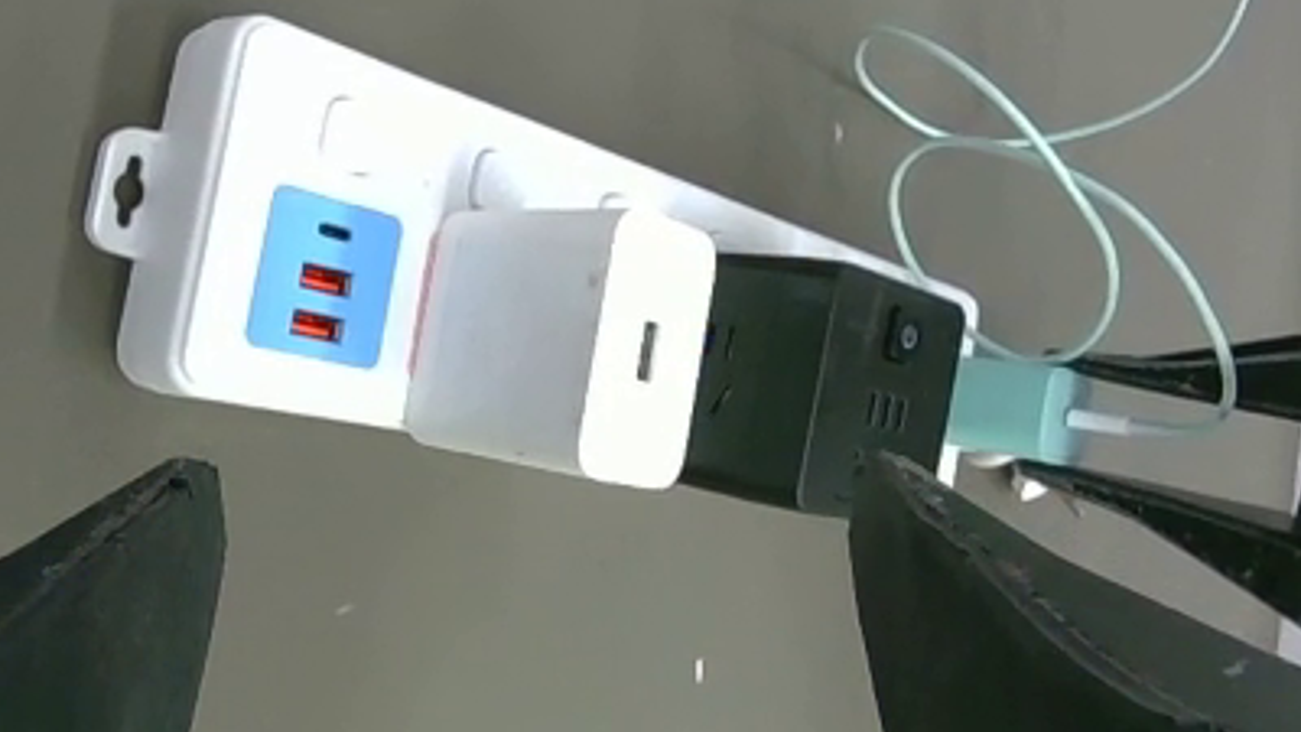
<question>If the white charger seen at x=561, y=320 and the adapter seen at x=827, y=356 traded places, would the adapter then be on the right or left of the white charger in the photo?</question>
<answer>Left.</answer>
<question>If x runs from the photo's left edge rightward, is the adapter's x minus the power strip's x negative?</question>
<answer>No.</answer>
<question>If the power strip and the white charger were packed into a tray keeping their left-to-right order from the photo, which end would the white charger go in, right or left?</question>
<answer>Right.</answer>
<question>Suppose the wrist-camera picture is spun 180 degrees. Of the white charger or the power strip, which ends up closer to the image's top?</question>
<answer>The white charger.</answer>
